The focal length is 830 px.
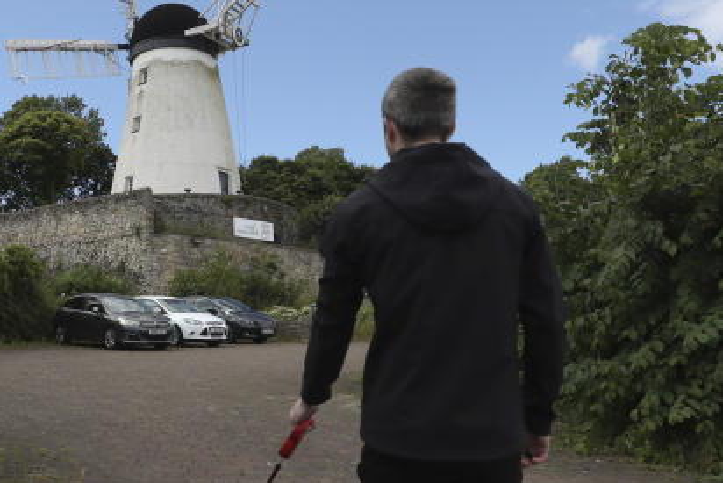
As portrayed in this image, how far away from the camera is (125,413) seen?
386 inches

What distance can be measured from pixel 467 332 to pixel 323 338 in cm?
44

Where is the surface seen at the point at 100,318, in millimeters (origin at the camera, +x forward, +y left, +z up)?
(20723, 6782, -1995)

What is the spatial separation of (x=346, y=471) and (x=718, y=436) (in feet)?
10.1

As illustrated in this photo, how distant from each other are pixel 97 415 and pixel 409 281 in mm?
8158

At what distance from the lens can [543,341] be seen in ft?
8.37

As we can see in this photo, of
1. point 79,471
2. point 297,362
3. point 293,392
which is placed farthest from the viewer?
point 297,362

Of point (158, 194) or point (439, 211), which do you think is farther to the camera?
point (158, 194)

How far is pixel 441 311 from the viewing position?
2.35 metres

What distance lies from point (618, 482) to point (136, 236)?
86.1 ft

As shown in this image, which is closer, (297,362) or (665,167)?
(665,167)

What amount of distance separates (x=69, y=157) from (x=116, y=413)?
4176cm

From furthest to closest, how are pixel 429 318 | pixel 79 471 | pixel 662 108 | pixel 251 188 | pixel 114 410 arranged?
pixel 251 188 → pixel 114 410 → pixel 662 108 → pixel 79 471 → pixel 429 318

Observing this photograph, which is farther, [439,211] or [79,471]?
[79,471]

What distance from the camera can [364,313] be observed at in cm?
2096

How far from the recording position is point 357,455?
304 inches

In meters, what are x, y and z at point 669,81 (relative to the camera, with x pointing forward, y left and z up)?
(8.21, -2.69, 1.39)

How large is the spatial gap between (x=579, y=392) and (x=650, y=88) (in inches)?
114

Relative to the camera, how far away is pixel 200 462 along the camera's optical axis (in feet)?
23.2

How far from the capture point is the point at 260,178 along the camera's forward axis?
5284cm

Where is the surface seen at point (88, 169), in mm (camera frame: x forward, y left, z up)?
(51475, 17439, 4605)

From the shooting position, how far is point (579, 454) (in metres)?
8.07

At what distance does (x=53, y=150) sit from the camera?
47.4m
